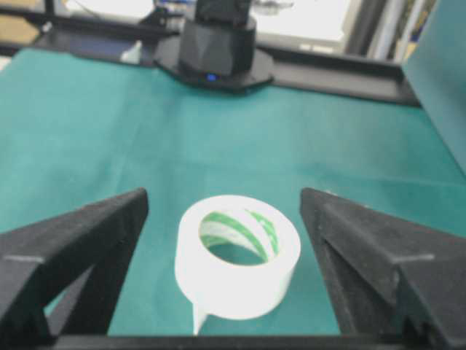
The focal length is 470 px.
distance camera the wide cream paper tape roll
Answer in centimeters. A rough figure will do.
36 cm.
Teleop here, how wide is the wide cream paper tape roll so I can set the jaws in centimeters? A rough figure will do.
About 11 cm across.
